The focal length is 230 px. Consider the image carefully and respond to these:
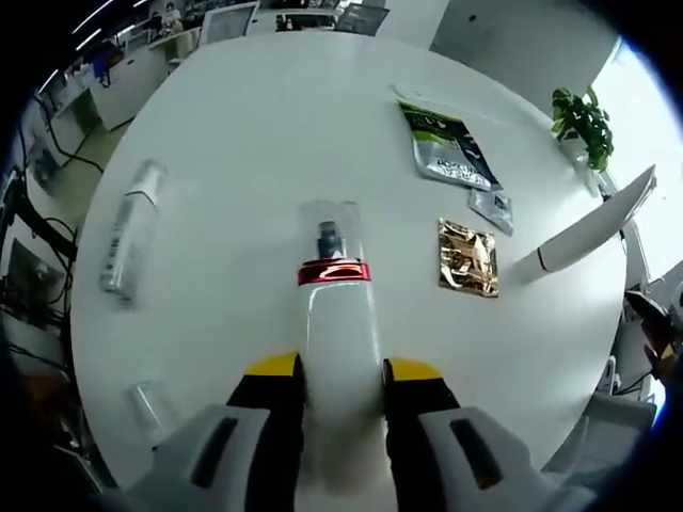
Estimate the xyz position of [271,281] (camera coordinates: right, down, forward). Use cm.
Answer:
(-4.8, 1.6, 14.0)

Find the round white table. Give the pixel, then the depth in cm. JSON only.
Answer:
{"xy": [267, 138], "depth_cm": 19.2}

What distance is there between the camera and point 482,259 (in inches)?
6.89

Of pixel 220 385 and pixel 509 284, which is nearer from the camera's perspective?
pixel 220 385

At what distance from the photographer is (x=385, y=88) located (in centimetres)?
28.3

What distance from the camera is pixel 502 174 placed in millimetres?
243

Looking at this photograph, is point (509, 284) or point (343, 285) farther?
point (509, 284)

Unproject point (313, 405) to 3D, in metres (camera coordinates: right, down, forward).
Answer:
(-0.015, 0.069, 0.086)

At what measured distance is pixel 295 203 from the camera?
166mm

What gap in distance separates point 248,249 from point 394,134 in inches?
7.73

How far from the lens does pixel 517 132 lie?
0.36m

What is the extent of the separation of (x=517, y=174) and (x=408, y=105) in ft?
0.65

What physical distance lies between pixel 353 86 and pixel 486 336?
0.35 meters

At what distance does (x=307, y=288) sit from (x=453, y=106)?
16.11 inches

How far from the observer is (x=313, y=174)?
0.18m

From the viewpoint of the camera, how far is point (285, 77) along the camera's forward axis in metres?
0.26

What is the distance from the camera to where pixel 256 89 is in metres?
0.23

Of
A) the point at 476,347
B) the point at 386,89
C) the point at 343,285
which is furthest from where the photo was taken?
the point at 386,89
